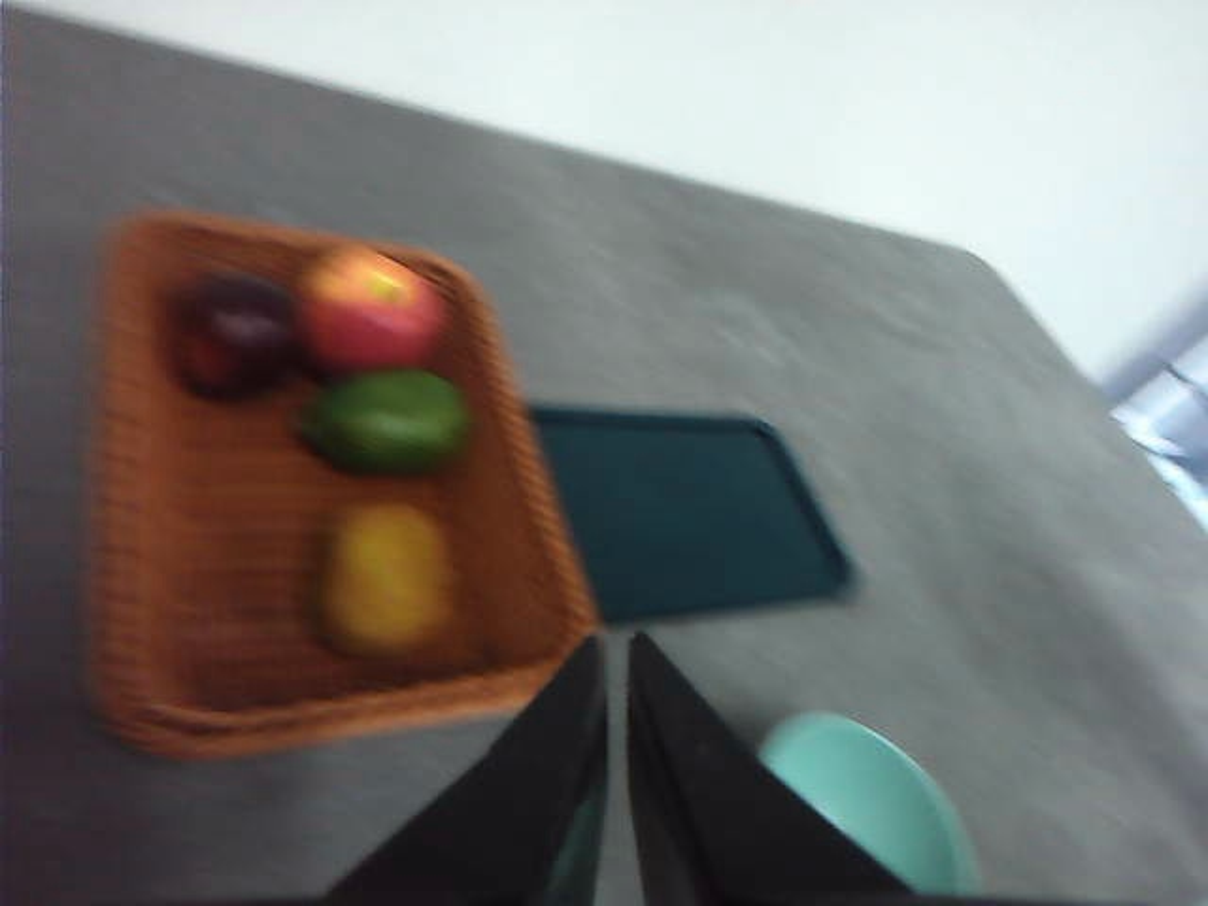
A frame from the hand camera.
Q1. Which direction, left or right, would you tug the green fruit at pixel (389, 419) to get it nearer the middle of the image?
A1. Right.

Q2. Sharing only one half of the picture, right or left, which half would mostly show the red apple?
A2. Left.

